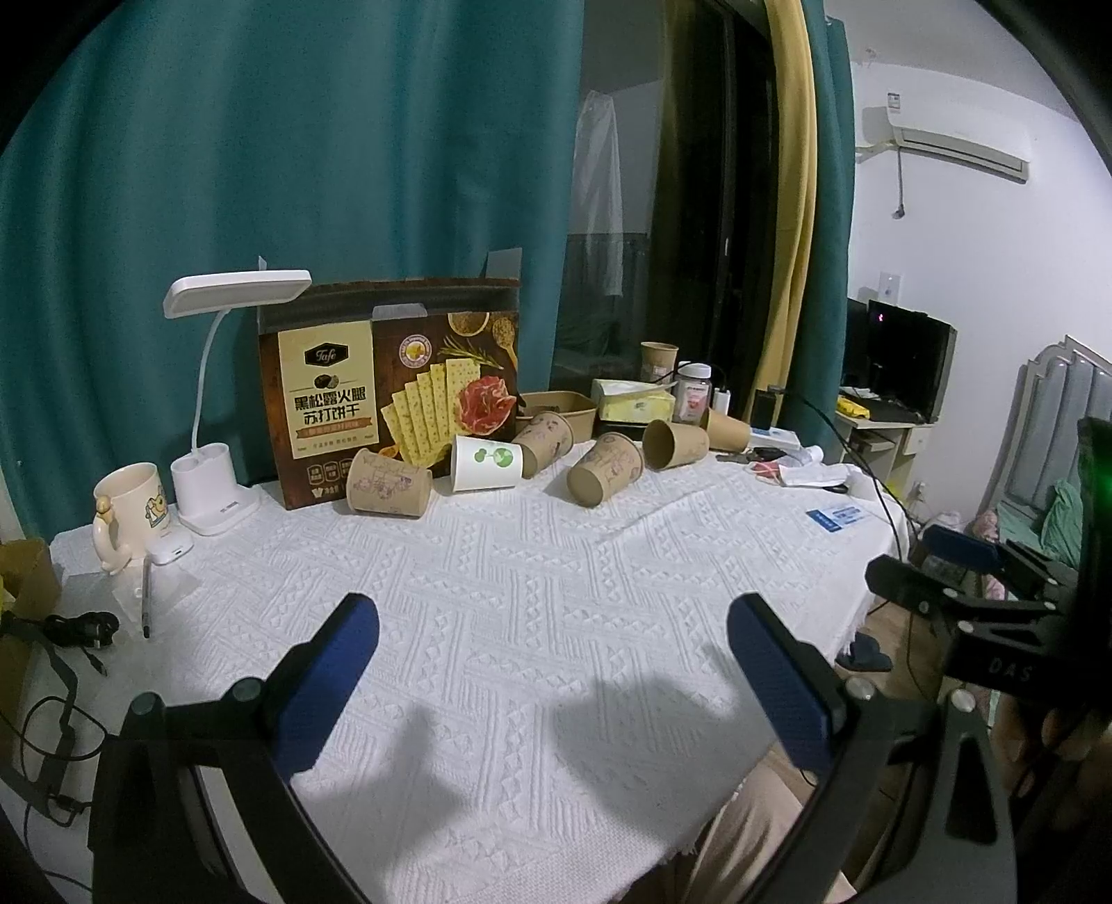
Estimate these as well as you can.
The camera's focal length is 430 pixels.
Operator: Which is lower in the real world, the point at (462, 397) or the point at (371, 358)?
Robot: point at (462, 397)
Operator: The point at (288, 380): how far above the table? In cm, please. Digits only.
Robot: 15.9
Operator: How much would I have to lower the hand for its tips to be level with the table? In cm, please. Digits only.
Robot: 17.2
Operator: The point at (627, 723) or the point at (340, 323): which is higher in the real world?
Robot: point at (340, 323)
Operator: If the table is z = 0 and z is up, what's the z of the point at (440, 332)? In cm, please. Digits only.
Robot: 19.1
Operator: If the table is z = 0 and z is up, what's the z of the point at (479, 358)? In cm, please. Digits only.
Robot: 15.3
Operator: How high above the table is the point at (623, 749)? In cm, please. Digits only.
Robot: 0.0
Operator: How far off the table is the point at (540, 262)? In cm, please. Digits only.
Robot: 28.5
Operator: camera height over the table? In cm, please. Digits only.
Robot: 26.1
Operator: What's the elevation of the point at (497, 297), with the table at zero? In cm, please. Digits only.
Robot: 23.2
